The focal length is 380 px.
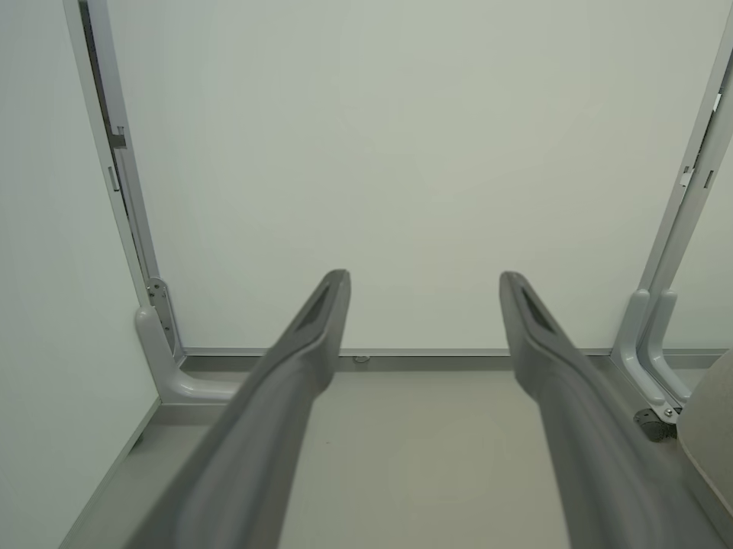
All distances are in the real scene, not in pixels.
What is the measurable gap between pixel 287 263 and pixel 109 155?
30.3 cm

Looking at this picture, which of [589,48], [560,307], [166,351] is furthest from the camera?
[560,307]

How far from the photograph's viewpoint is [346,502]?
23.41 inches

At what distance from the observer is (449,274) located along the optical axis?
71.5cm

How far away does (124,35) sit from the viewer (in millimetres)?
546

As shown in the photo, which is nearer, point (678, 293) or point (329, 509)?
point (329, 509)

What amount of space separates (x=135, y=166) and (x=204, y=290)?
0.237m

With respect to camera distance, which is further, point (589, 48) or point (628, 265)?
point (628, 265)

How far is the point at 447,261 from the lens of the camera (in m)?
0.703

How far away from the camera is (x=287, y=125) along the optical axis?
1.962ft

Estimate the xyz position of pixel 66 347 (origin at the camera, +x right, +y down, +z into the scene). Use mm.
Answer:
(-352, 86, 476)

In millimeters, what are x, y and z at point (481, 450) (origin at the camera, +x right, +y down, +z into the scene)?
(209, 321, 666)

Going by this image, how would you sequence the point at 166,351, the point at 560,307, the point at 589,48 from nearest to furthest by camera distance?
1. the point at 589,48
2. the point at 166,351
3. the point at 560,307

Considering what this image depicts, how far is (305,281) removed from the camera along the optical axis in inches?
28.50

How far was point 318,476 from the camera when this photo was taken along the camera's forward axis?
0.635 m

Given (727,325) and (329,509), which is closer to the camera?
(329,509)

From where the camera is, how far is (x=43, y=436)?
445mm

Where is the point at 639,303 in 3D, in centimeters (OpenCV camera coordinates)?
(57.5, 6.2, 72.4)

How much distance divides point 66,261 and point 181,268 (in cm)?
25.1

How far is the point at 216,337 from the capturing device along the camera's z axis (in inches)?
30.92

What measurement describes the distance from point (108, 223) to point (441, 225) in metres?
0.499

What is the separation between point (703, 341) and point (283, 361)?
108.3 centimetres

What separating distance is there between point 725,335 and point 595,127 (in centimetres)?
63.5
